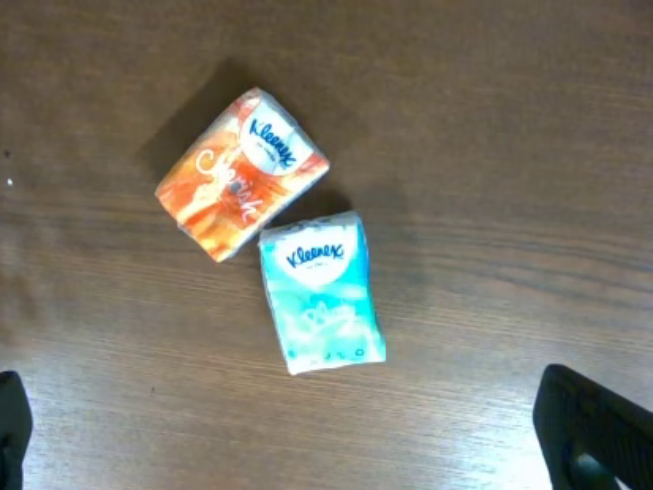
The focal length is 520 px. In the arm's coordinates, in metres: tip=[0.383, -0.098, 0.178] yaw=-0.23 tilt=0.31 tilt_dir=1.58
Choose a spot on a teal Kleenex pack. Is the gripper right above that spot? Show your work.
Teal Kleenex pack: pixel (313, 252)
Where the gripper would land: (309, 234)
Error right in the image ≈ 0.003 m
Error up in the image ≈ -0.009 m
Image right, in the arm's axes = (cos(yaw), sin(yaw)) = (cos(-0.23), sin(-0.23)) = (0.974, -0.228)
Image up, in the arm's axes = (-sin(yaw), cos(yaw)) = (0.228, 0.974)
Move = error right × image right + error up × image up = 0.003 × (0.974, -0.228) + (-0.009) × (0.228, 0.974) = (0.001, -0.009) m
Target = tip + move = (0.383, -0.098) + (0.001, -0.009) = (0.384, -0.107) m
Distance to move = √(0.001² + (-0.009)²) = 0.009 m
Lined up (within 0.02 m)? 0.009 < 0.02, so yes
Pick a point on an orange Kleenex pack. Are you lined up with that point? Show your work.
Orange Kleenex pack: pixel (250, 165)
Where the gripper would land: (309, 234)
Error right in the image ≈ -0.029 m
Error up in the image ≈ 0.033 m
Image right, in the arm's axes = (cos(yaw), sin(yaw)) = (cos(-0.23), sin(-0.23)) = (0.974, -0.228)
Image up, in the arm's axes = (-sin(yaw), cos(yaw)) = (0.228, 0.974)
Move = error right × image right + error up × image up = -0.029 × (0.974, -0.228) + 0.033 × (0.228, 0.974) = (-0.021, 0.039) m
Target = tip + move = (0.383, -0.098) + (-0.021, 0.039) = (0.362, -0.059) m
Distance to move = √((-0.021)² + 0.039²) = 0.044 m
Lined up (within 0.02 m)? 0.044 ≥ 0.02, so no
